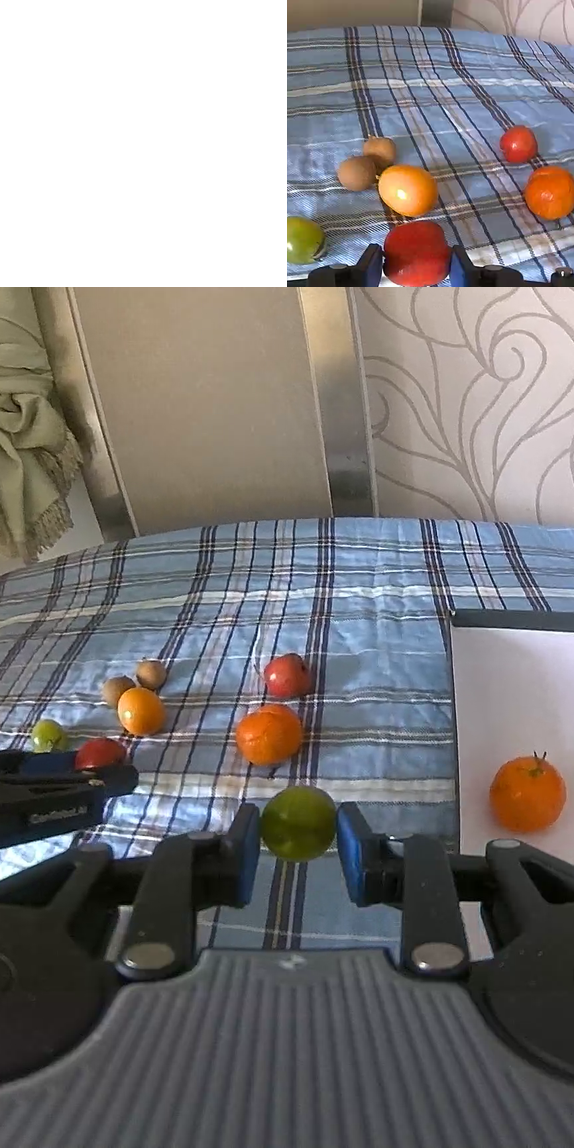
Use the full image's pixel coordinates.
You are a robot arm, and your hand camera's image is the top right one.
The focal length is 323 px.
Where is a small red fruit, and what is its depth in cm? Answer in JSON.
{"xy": [518, 143], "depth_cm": 24.3}
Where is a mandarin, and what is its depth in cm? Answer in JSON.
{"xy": [550, 191], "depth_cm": 19.9}
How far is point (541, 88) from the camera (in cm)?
36.6
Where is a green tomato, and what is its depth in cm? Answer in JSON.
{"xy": [299, 240], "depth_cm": 16.4}
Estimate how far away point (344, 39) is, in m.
0.36
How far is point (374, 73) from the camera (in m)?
0.34
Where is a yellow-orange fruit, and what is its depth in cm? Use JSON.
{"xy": [408, 190], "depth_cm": 19.5}
